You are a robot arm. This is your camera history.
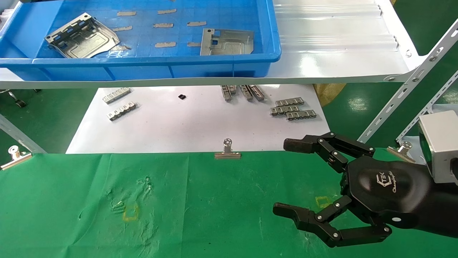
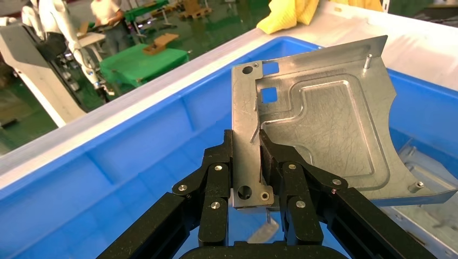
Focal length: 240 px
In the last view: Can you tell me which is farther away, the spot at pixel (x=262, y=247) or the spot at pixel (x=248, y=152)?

spot at pixel (x=248, y=152)

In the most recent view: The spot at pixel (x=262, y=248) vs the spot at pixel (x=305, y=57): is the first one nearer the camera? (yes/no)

Yes

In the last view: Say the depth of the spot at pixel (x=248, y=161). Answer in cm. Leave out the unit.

15.7

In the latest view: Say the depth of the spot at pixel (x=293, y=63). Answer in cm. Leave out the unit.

20.1

